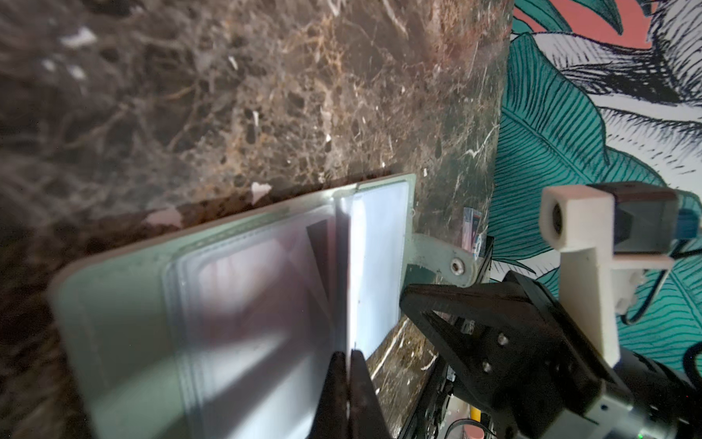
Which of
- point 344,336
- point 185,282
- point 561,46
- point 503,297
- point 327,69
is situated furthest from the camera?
point 561,46

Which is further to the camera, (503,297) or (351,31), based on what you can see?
(503,297)

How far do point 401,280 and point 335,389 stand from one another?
0.12m

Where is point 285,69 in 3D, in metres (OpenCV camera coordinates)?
(-0.022, -0.048, 0.088)

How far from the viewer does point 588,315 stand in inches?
6.06

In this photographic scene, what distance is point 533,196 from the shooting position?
1.686 feet

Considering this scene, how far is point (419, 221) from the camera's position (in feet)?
0.70

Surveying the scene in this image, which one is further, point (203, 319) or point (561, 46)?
point (561, 46)

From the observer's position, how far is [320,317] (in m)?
0.11

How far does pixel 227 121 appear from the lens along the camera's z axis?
75mm

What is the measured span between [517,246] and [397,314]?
0.49 metres

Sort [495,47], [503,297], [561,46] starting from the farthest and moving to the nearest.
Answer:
[561,46] → [495,47] → [503,297]

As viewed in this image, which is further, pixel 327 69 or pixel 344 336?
pixel 344 336

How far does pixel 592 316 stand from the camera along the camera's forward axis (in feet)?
0.49

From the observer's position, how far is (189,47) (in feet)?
0.21

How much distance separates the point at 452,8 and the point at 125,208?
0.24 metres

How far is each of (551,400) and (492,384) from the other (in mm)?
32

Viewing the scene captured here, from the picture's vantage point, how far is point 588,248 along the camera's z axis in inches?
5.55

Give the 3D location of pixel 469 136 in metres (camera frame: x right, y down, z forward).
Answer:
(0.130, -0.086, 0.293)

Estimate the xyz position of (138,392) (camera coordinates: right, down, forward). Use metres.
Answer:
(-0.051, 0.039, 0.063)

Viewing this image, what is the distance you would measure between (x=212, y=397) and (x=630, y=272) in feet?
0.67

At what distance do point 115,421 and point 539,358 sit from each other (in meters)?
0.19

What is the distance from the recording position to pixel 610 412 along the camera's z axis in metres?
0.13
